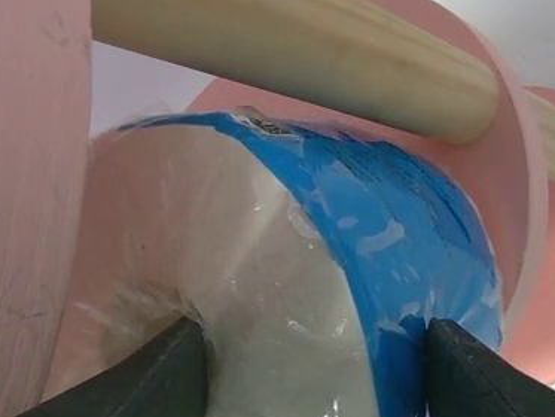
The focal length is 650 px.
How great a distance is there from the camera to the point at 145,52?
13.5cm

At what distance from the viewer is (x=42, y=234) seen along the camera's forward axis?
0.293 ft

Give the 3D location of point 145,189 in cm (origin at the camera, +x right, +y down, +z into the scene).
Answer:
(-2.8, -0.4, 14.2)

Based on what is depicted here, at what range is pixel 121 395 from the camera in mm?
94

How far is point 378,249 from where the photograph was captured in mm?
130

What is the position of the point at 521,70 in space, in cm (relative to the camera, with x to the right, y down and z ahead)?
(15.6, -8.8, 40.6)

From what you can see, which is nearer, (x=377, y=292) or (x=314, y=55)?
(x=377, y=292)

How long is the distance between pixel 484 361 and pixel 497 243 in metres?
0.105

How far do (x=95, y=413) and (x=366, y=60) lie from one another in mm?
109

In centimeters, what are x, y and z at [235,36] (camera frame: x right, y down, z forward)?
(-0.8, -3.5, 13.6)

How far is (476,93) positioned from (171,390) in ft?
0.451

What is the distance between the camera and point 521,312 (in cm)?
20.6

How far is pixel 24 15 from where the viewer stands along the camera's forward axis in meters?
0.087

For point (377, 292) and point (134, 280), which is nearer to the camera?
point (377, 292)

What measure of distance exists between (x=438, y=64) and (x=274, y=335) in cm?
9.7

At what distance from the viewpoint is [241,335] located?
132mm

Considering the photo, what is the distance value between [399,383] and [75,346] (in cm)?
7.5

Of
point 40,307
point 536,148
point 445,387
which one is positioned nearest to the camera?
point 40,307

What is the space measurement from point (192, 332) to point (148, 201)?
31mm

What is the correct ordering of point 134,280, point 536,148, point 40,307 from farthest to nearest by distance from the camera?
1. point 536,148
2. point 134,280
3. point 40,307

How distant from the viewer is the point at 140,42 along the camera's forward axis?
13.0 cm

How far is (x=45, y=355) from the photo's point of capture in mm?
95

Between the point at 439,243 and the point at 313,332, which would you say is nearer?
the point at 313,332
